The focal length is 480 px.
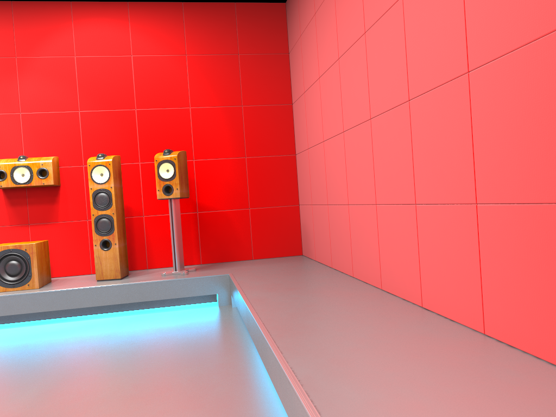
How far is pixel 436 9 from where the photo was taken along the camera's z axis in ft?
6.59

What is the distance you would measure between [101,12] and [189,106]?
1148 mm

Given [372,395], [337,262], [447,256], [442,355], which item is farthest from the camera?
[337,262]

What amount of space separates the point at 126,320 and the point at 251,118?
221 centimetres

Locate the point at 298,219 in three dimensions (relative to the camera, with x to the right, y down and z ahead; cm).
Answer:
(20, 11, 478)

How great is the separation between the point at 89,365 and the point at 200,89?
2.83m

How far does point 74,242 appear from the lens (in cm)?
440

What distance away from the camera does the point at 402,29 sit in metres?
2.33

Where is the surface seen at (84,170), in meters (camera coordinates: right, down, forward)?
(-1.77, -0.35, 4.41)

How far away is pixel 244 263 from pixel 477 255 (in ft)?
9.34

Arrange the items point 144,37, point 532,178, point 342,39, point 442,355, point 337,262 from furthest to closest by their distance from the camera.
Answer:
point 144,37, point 337,262, point 342,39, point 442,355, point 532,178

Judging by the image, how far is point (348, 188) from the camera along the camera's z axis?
3271 mm

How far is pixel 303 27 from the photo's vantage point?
13.6 ft

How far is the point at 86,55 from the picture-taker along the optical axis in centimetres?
441

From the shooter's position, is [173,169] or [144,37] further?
[144,37]

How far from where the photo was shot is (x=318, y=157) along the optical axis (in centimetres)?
397

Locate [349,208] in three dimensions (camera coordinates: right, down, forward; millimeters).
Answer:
(488, -2, 3288)

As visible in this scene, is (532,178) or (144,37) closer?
(532,178)

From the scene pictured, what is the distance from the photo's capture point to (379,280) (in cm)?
284

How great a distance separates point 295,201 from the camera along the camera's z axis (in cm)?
477

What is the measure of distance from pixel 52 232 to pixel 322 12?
3.01m

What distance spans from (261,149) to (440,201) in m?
2.81

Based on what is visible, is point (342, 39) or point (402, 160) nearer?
point (402, 160)
